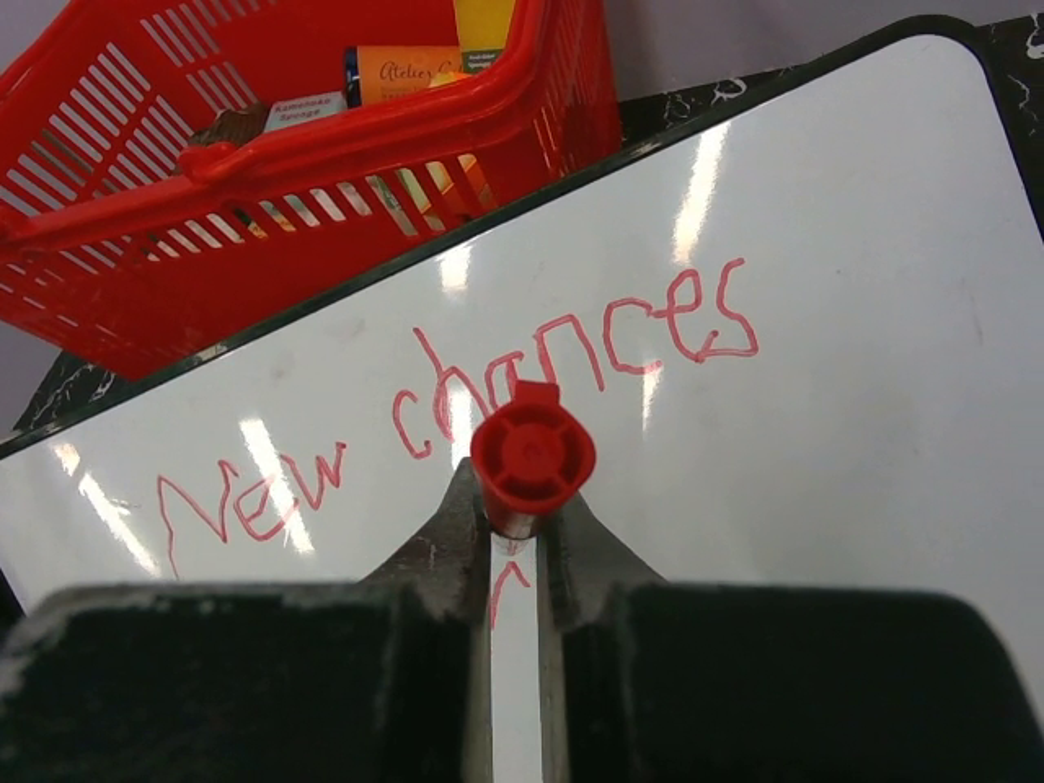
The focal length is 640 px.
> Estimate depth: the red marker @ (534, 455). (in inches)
Roughly 3.0 inches.
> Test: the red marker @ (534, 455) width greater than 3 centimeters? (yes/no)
No
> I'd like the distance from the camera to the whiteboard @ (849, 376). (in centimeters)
Somewhere near 21.7 centimeters.
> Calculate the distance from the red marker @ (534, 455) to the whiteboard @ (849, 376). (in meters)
Around 0.179 meters, point to point.
